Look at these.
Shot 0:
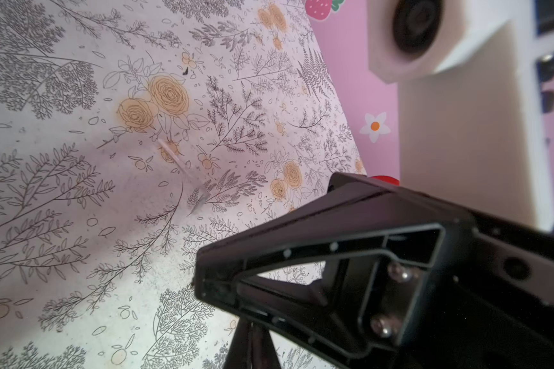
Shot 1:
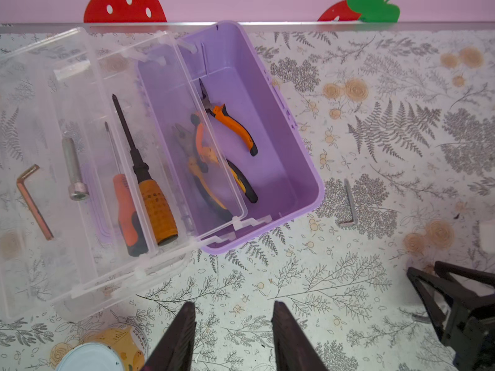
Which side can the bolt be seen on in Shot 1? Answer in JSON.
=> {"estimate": "left"}
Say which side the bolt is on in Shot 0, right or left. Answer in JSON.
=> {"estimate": "right"}
